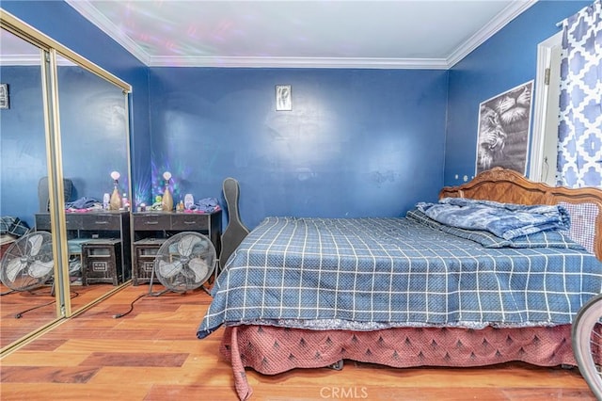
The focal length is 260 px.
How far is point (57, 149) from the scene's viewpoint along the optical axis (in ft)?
6.63

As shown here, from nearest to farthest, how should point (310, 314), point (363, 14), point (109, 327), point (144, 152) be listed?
point (310, 314) < point (109, 327) < point (363, 14) < point (144, 152)

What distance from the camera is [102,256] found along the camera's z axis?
2.63 metres

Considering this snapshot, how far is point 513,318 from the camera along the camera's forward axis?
1.46m

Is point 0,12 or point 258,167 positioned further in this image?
point 258,167

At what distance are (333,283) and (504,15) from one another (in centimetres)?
283

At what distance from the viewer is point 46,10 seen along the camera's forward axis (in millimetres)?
1926

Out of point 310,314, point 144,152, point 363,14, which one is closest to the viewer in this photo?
point 310,314

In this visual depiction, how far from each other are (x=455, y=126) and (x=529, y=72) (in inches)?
41.3

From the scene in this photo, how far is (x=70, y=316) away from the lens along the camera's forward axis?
2.11 meters

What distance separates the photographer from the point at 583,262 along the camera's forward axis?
1.50 meters

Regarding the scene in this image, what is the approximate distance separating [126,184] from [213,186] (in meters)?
0.96

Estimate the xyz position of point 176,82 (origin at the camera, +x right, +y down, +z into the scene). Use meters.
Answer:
(-1.60, -1.51, 3.31)

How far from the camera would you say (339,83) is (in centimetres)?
335

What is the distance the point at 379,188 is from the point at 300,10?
7.15ft

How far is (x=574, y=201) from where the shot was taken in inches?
66.2

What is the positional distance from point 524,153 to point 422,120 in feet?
4.63

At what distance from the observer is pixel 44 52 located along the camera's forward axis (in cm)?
193

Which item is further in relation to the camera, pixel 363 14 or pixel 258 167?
pixel 258 167

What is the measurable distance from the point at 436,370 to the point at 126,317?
2.33 metres

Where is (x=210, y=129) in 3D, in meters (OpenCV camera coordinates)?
(-1.18, -0.92, 3.36)

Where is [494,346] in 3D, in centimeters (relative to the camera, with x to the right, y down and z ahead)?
(114, 86, 152)
